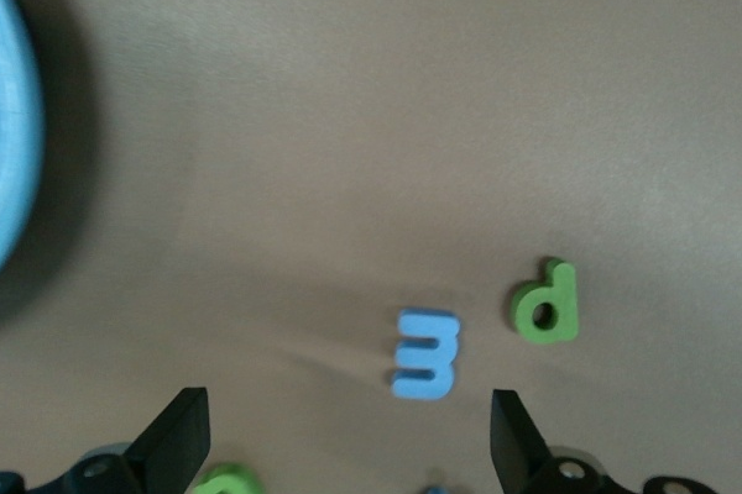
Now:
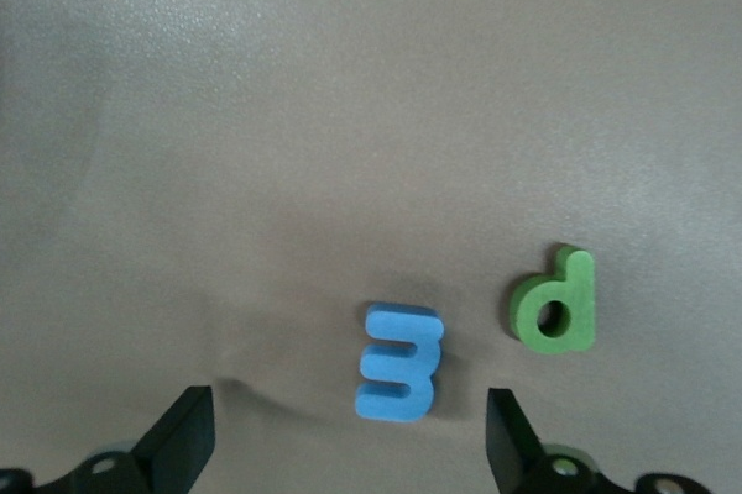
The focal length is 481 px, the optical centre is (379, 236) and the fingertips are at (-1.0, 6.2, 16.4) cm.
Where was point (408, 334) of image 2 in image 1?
[432, 331]
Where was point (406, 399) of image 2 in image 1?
[432, 381]
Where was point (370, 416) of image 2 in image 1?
[405, 395]
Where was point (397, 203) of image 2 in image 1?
[419, 229]
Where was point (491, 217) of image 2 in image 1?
[494, 238]
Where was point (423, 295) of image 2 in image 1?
[443, 300]
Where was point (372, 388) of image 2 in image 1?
[405, 374]
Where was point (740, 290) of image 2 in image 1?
[697, 289]
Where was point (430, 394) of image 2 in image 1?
[451, 377]
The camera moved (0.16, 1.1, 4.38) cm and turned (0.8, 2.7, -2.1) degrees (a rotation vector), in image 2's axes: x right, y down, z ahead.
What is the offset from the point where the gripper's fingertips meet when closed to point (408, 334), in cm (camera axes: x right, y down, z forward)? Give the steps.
In image 1: (432, 331)
Lens distortion: small
Without the rotation = (432, 331) rotated by (-0.8, -2.7, 2.1) degrees = (406, 339)
Parallax in y = 339 - 334 = 5 px, too small to triangulate
Estimated depth ≈ 14.7 cm
Right of the camera = (x - centre x) · depth / focal length = (408 - 379) · 14.7 / 481 = 0.9 cm
Down from the camera = (y - centre y) · depth / focal length = (334 - 236) · 14.7 / 481 = 3.0 cm
From the fingertips = (right, down, depth) - fingertips = (0.9, 3.0, 14.7) - (-1.0, 6.2, 16.4) = (1.9, -3.2, -1.7) cm
If I closed now, would that point be between the fingertips? no
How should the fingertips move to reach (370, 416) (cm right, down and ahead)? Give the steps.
In image 1: (405, 395)
Lens distortion: small
Without the rotation = (405, 395) rotated by (-0.8, -2.7, 2.1) degrees = (376, 403)
Parallax in y = 403 - 416 = -13 px
Pixels from centre = 403 - 236 = 167 px
Depth = (focal length · move down - pixels from centre · move ahead) / parallax = (481 · 1.1 - 167 · 4.38) / (-13) = (529.1 - 731.46) / (-13) = -202.36 / (-13) = 15.6 cm
Right of the camera = (x - centre x) · depth / focal length = (370 - 379) · 15.6 / 481 = -0.3 cm
Down from the camera = (y - centre y) · depth / focal length = (416 - 236) · 15.6 / 481 = 5.8 cm
From the fingertips = (right, down, depth) - fingertips = (-0.3, 5.8, 15.6) - (-1.0, 6.2, 16.4) = (0.7, -0.4, -0.8) cm
If I closed now, would that point be between the fingertips? yes
